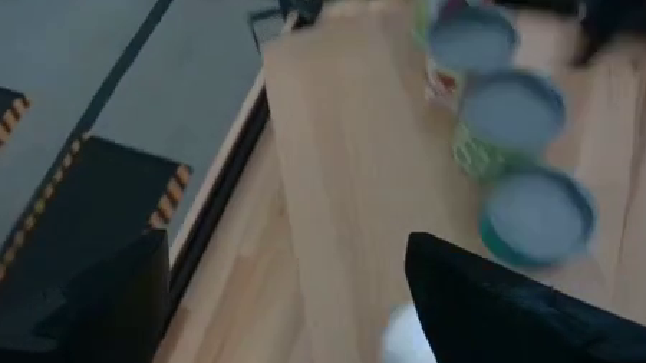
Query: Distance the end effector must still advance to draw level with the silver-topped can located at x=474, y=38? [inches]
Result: About 10.0 inches along the axis.
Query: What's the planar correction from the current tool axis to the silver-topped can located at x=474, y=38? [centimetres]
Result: The gripper should go 14.8 centimetres right and 3.6 centimetres up.
